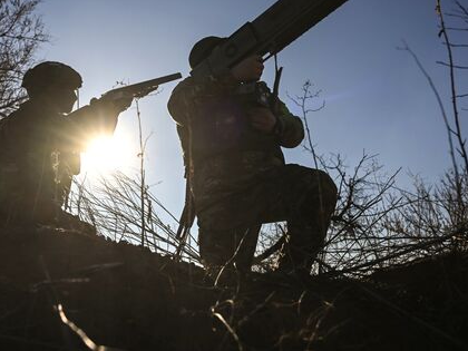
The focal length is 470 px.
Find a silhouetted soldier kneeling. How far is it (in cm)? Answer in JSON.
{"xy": [42, 149], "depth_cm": 236.3}
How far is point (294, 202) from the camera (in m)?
1.616
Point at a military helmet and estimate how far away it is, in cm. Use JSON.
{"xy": [51, 77], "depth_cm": 255.9}
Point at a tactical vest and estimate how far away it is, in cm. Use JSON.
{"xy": [228, 122], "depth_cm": 182.9}
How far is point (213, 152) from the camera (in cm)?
181.3
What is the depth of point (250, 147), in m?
1.789
